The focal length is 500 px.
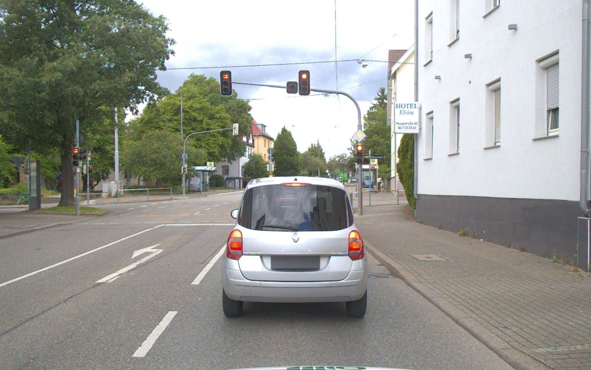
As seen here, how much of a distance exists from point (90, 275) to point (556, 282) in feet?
23.7

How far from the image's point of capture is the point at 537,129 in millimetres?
9462

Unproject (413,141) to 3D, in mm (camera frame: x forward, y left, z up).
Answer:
(17761, -4034, 1361)

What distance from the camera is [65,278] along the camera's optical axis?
8.16 metres

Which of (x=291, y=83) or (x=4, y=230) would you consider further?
(x=291, y=83)

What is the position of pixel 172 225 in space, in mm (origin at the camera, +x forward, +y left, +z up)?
(17545, 4524, -1473)

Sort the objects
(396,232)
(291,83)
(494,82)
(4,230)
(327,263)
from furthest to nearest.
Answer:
1. (291,83)
2. (4,230)
3. (396,232)
4. (494,82)
5. (327,263)

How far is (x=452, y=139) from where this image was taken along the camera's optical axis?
1401cm

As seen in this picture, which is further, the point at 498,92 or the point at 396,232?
the point at 396,232

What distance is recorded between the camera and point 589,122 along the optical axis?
7.74 meters

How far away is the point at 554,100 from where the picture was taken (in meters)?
9.21

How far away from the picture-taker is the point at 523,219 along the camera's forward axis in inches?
395

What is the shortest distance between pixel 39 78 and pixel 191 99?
43.4 metres

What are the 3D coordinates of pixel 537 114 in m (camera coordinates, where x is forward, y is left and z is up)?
(9.45, -4.51, 1.22)

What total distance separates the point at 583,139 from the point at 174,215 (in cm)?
1924

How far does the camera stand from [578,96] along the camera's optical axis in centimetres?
818

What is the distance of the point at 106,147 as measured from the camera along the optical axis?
57622 millimetres

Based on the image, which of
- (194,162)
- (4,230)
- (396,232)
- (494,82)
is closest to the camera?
(494,82)

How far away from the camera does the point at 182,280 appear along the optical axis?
7.82m

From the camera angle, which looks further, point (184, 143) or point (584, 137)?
point (184, 143)

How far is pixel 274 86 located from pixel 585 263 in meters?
16.3

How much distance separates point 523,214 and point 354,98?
13.0m

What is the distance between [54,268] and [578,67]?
9.74 meters
